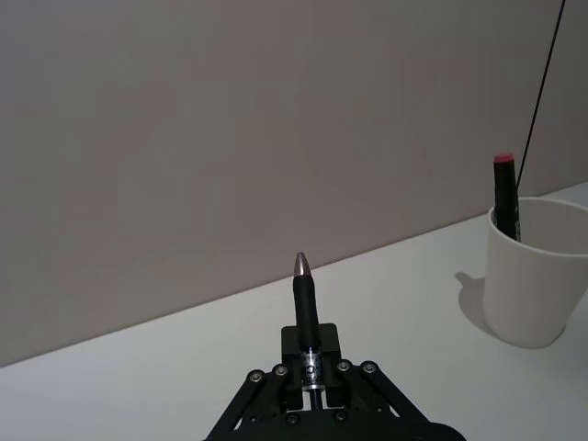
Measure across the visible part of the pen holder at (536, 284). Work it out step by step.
True span ~ 13.0 cm
Edge pixels: (532, 347), (540, 199)
Apparent span = sqrt((540 - 532)**2 + (347 - 199)**2) = 148 px
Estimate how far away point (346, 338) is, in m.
0.33
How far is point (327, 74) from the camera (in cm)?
33.4
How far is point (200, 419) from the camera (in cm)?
27.2
